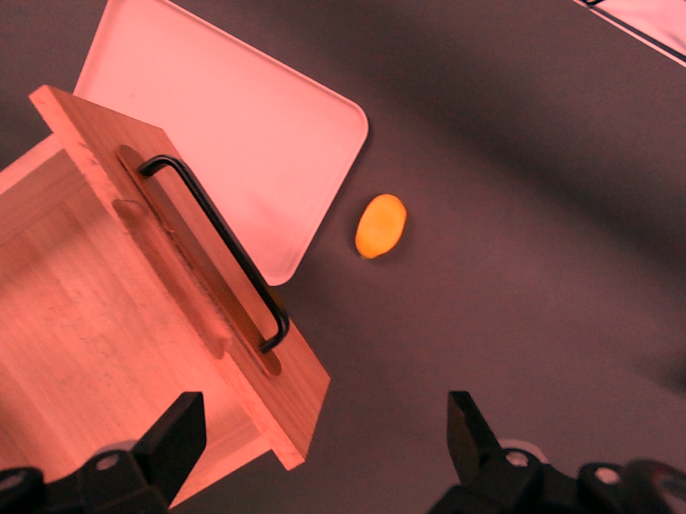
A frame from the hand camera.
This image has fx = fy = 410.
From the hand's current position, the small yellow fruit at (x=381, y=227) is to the right.
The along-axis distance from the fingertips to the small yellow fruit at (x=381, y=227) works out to 36.7 centimeters.
